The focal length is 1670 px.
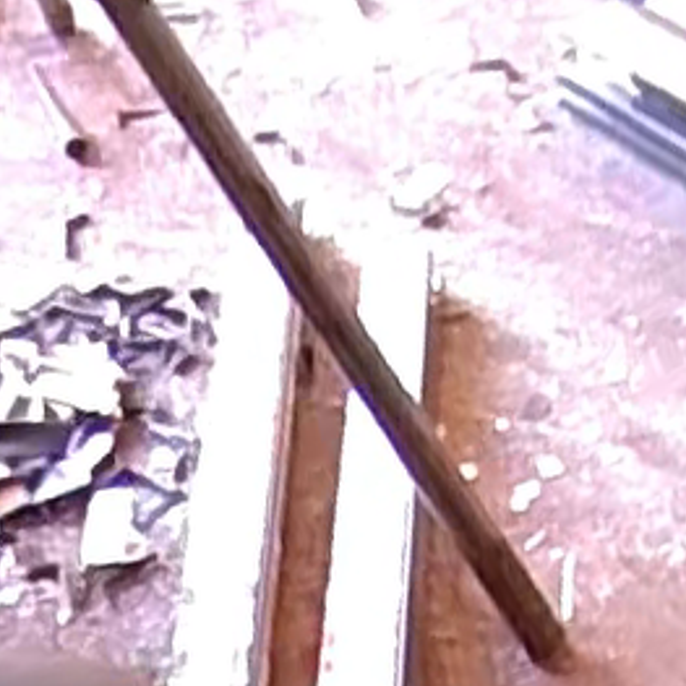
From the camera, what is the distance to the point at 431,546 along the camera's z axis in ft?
3.079

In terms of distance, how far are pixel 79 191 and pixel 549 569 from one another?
0.469m

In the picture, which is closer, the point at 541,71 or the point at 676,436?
the point at 676,436

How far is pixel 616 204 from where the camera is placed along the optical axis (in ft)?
3.795

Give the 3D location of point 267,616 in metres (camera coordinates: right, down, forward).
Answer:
(-0.040, 0.147, 0.908)

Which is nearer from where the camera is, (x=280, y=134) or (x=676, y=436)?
(x=676, y=436)

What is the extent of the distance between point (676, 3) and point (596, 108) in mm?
98

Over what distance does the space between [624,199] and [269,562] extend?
0.395 m

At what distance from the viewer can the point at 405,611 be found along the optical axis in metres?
0.897

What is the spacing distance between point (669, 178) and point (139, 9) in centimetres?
45.2

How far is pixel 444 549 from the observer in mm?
937

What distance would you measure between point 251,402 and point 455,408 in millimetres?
126

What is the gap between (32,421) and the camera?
3.366ft

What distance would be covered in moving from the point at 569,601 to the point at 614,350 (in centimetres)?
19.3

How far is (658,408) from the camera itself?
3.306 ft

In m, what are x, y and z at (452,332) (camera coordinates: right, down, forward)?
(0.071, -0.007, 1.081)

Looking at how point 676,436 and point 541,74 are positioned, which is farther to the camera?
point 541,74

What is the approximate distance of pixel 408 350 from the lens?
107.8cm

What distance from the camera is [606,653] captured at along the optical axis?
2.909 ft

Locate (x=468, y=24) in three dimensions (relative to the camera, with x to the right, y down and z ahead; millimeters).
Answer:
(100, -255, 1324)

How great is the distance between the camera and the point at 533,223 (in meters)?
1.155
